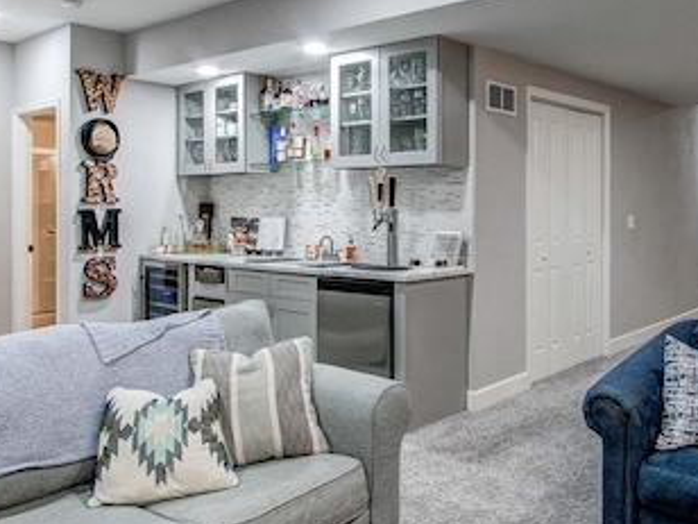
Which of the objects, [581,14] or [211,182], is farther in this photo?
[211,182]

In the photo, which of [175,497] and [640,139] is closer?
[175,497]

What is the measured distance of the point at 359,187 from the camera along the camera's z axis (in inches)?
205

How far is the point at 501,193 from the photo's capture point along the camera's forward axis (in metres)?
4.59

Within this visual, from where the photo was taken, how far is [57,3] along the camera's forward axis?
4890 mm

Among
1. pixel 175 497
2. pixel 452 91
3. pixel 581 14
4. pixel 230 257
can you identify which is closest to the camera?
pixel 175 497

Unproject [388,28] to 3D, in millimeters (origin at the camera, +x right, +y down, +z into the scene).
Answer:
(239, -1344, 3977)

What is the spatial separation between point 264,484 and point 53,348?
2.58 feet

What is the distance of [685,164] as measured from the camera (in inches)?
274

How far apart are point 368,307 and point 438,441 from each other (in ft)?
2.78

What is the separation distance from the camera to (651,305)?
6.46 metres

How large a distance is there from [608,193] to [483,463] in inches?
122

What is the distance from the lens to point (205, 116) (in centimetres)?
595

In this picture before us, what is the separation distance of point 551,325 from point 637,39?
2.16 metres

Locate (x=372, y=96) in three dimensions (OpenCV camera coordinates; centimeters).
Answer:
(17, -108, 454)

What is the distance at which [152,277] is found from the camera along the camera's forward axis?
5.89 m

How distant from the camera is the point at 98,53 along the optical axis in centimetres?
566

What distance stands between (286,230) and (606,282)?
8.83 ft

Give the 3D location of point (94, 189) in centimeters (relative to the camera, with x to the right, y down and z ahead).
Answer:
(-188, -56, 559)

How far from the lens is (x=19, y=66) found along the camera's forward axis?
20.0ft

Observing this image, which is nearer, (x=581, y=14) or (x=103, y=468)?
(x=103, y=468)

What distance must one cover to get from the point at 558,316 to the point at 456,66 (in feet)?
6.92

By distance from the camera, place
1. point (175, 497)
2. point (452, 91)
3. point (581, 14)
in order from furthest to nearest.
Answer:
point (452, 91)
point (581, 14)
point (175, 497)
